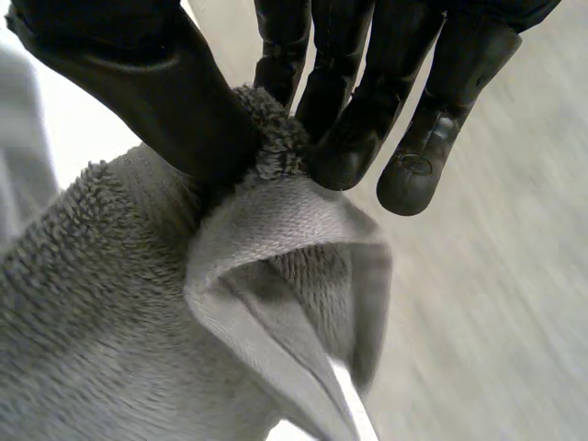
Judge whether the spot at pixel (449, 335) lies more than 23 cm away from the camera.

yes

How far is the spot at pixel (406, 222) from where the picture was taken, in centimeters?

approx. 59.8 cm

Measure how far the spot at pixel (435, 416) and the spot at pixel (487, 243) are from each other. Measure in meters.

approx. 0.289 m

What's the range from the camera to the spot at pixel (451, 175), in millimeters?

approx. 571 mm

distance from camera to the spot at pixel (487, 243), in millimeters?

approx. 548 mm

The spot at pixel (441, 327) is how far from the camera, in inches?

approx. 22.6 in

